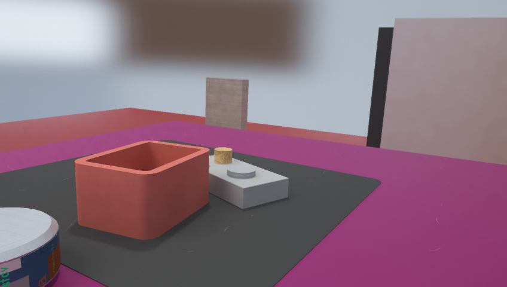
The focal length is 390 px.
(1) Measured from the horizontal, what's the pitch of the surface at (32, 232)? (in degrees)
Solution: 0
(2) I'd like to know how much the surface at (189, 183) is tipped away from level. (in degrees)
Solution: 90
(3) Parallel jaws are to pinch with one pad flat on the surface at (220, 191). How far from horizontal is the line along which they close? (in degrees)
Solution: 0
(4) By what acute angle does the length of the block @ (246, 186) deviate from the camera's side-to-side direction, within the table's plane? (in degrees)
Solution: 50
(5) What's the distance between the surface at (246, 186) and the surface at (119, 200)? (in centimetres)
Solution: 12
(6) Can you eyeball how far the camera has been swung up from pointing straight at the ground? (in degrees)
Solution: 78
